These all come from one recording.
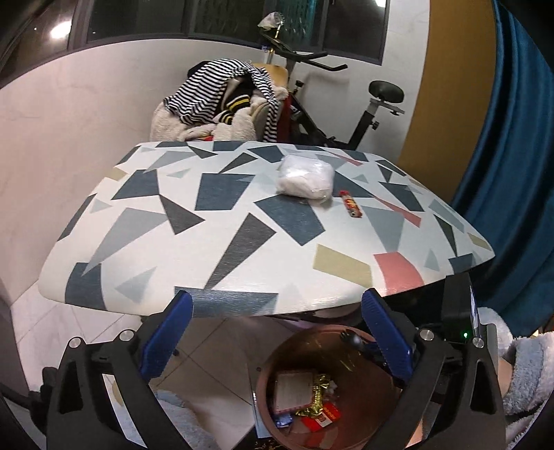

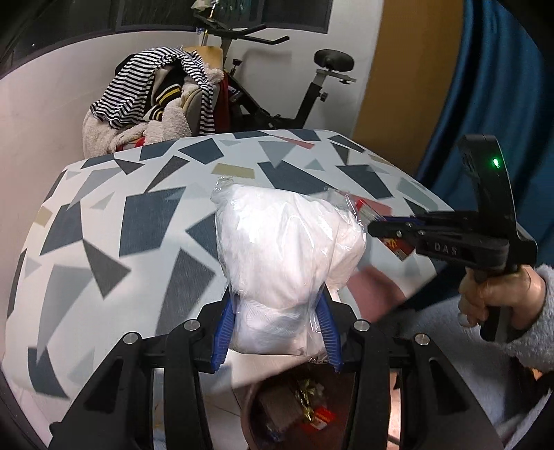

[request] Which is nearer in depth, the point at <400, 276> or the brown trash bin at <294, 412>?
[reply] point at <400, 276>
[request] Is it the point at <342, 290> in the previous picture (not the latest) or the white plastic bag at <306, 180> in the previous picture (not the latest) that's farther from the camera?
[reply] white plastic bag at <306, 180> in the previous picture (not the latest)
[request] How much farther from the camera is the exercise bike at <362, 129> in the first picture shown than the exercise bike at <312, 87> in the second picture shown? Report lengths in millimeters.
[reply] 140
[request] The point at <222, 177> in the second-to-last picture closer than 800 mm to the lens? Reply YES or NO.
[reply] YES.
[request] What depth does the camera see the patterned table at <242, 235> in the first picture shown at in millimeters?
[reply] 305
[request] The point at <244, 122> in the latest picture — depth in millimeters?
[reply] 1120
